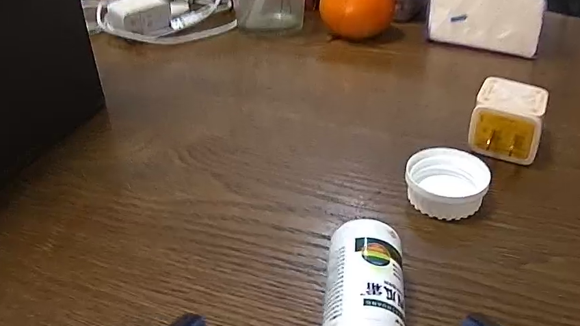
**From this view, does the white bottle cap located at 445,180 appear wider than 0.092 meters?
[A] No
[B] Yes**
A

**Should the white bottle cap located at 445,180 be slid right or left to be centred horizontally, assuming the camera doesn't move?
[A] left
[B] right**
A

